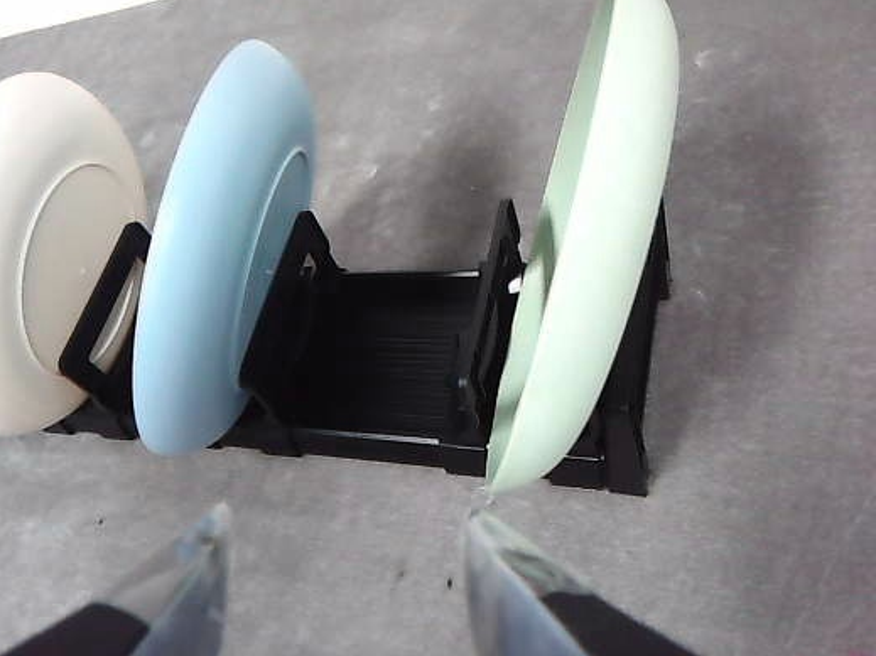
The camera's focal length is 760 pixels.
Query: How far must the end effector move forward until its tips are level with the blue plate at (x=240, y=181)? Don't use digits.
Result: eighteen centimetres
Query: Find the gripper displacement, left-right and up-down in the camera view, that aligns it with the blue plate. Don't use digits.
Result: four centimetres left, four centimetres up
